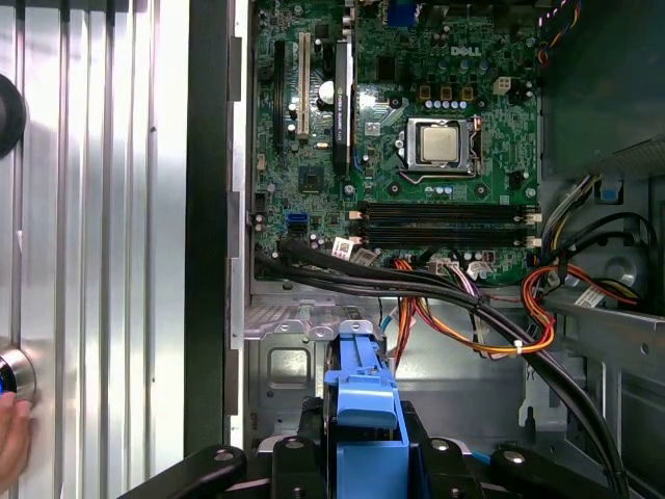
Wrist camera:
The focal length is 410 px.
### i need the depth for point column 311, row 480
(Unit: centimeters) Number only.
9.0

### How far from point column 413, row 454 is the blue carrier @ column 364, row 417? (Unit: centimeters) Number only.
1.7

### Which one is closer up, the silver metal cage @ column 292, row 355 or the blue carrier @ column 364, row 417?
blue carrier

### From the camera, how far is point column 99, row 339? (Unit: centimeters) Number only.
36.4

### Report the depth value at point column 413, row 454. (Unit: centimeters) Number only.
11.7

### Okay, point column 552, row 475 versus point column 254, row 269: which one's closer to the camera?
point column 552, row 475

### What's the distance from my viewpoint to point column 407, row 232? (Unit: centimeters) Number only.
34.8

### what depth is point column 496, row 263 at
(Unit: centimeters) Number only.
35.3

